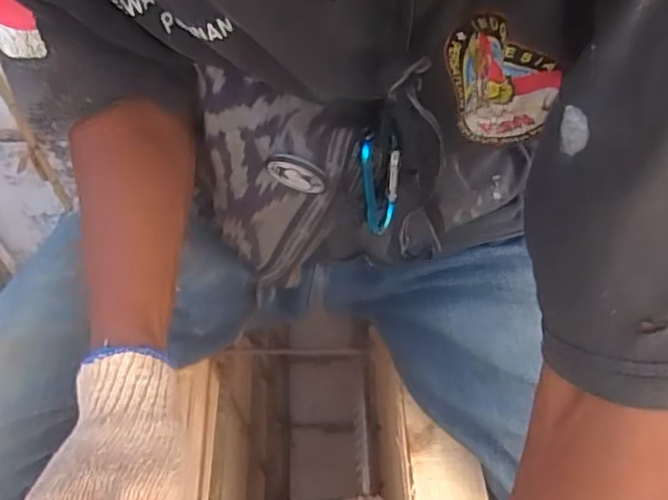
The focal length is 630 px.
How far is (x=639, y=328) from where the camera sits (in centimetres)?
21.2

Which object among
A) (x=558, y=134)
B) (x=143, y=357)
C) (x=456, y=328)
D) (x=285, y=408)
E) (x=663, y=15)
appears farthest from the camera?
(x=285, y=408)

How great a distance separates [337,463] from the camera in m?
0.994

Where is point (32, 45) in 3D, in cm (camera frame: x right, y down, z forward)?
(-16.8, -11.4, 35.2)

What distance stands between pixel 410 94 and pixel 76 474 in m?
0.233

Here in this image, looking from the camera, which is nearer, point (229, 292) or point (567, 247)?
point (567, 247)

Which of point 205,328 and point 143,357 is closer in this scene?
point 143,357

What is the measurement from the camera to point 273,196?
43.2 centimetres

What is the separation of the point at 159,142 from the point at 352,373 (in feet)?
2.499

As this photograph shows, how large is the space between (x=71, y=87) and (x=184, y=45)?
8.7cm

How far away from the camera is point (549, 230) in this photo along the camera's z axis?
0.765 ft

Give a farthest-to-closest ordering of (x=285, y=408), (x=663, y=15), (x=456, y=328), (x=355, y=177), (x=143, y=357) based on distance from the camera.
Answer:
(x=285, y=408) > (x=456, y=328) > (x=355, y=177) > (x=143, y=357) > (x=663, y=15)

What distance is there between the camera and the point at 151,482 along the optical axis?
11.09 inches

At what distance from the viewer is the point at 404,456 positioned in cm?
49.4

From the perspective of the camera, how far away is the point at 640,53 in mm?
196

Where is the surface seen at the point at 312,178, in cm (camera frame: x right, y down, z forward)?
(-1.3, -4.4, 38.9)

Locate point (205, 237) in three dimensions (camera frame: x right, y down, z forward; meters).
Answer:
(-0.101, -0.010, 0.492)

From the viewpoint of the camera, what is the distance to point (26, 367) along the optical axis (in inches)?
15.79

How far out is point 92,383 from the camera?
1.097 feet

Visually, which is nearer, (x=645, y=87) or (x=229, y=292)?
(x=645, y=87)

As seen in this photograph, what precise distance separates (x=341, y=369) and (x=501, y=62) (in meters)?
0.895

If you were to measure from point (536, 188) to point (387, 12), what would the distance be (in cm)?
10.1

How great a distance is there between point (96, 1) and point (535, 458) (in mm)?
291
